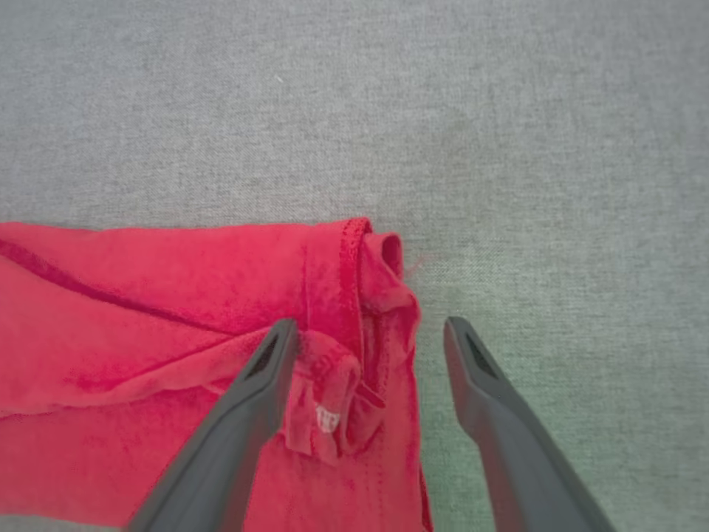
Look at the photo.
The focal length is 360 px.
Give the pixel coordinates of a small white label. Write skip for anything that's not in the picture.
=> (327, 420)
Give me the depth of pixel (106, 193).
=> 0.165 m.
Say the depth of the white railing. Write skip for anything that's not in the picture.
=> skip
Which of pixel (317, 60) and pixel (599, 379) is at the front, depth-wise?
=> Pixel (599, 379).
